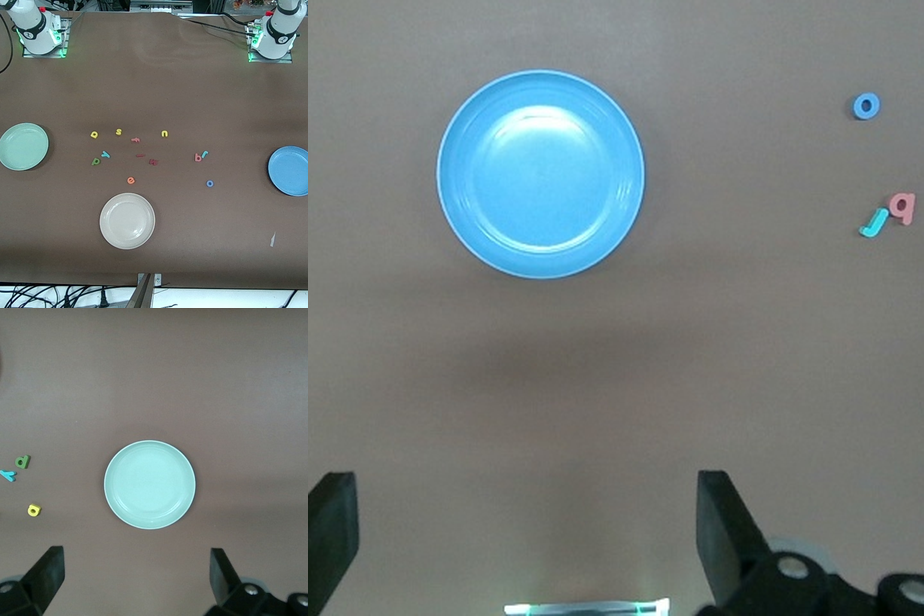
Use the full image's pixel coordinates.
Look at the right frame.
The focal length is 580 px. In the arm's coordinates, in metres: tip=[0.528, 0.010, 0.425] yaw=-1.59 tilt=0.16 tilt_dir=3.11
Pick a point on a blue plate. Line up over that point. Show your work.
Blue plate: pixel (542, 173)
Spot straight below the gripper: (555, 223)
Error right in the picture ≈ -0.011 m
Error up in the picture ≈ 0.051 m
Picture right, in the arm's axes = (cos(yaw), sin(yaw)) = (cos(-1.59), sin(-1.59)) = (-0.019, -1.000)
Picture up, in the arm's axes = (-sin(yaw), cos(yaw)) = (1.000, -0.019)
Move = error right · picture right + error up · picture up = -0.011 · (-0.019, -1.000) + 0.051 · (1.000, -0.019) = (0.051, 0.010) m
Goal = tip + move = (0.528, 0.010) + (0.051, 0.010) = (0.579, 0.020) m
Distance to move = √(0.051² + 0.010²) = 0.052 m
Lined up already (within 0.02 m)? 0.052 ≥ 0.02, so no
